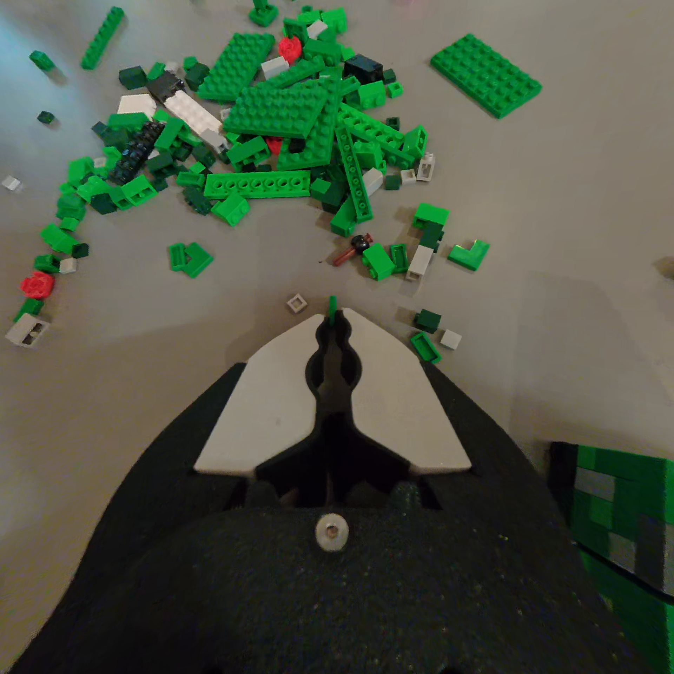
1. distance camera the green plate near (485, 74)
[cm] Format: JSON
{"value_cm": 17.4}
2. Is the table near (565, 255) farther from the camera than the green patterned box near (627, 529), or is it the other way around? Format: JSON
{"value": "table"}
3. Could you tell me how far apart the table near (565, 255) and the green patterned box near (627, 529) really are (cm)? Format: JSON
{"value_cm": 12.1}
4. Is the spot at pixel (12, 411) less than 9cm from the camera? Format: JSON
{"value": false}
